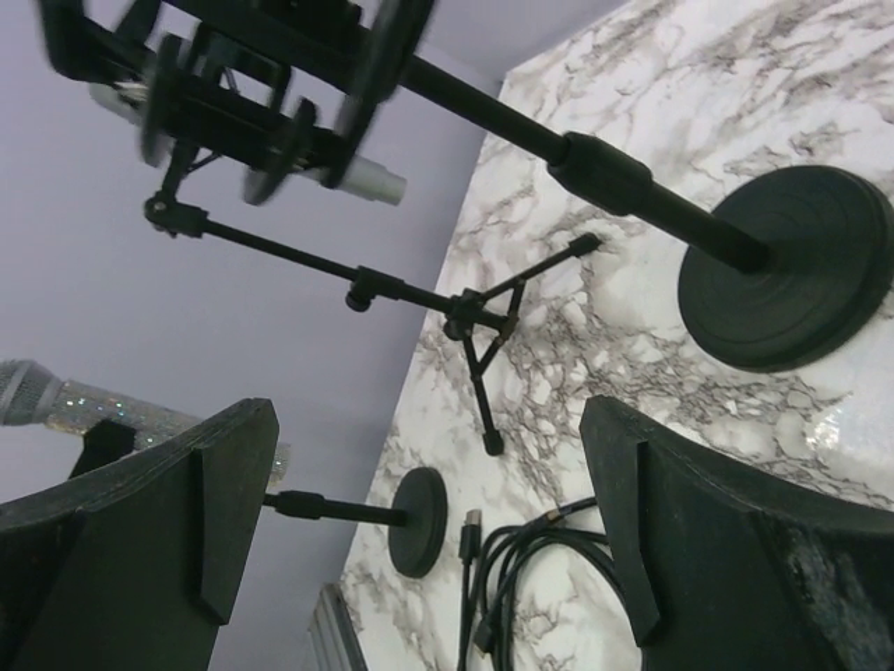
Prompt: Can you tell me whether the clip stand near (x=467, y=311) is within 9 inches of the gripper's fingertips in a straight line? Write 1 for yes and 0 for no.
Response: 0

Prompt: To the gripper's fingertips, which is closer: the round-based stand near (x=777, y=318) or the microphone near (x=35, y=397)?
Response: the round-based stand

